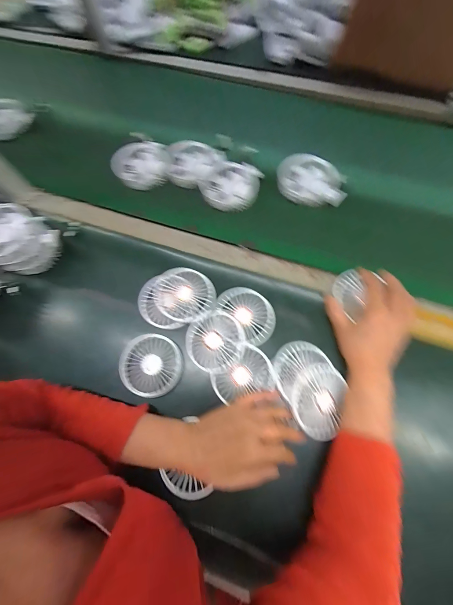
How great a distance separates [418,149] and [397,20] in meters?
0.252

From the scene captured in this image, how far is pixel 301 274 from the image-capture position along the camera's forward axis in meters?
0.406

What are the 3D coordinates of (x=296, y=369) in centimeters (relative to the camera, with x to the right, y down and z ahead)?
(9.7, 9.3, 34.9)

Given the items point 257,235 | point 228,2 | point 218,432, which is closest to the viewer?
point 218,432

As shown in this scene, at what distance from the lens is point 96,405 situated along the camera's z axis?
32.7 centimetres

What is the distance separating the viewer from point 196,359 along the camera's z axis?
37.8 cm

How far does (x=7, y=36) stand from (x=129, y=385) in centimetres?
100.0

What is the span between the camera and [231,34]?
2.006 feet

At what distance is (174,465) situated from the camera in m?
0.300

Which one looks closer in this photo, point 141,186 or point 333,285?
point 333,285

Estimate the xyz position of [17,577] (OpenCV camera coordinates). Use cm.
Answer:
(-12.7, 16.7, 15.2)

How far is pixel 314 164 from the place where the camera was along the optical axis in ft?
1.474

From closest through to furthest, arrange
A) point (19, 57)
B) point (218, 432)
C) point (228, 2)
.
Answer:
point (218, 432)
point (228, 2)
point (19, 57)

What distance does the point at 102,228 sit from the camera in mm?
455

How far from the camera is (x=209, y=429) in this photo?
314 mm

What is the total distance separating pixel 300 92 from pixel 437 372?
62.6 cm

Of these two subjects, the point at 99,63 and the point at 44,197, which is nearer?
the point at 44,197

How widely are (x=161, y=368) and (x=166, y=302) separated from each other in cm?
10.1

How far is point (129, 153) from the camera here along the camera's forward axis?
0.494m

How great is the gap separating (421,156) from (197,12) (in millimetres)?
635

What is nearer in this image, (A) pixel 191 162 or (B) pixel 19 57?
(A) pixel 191 162

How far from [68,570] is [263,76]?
32.92 inches

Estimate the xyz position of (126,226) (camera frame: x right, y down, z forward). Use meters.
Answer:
(-0.185, -0.142, 0.465)
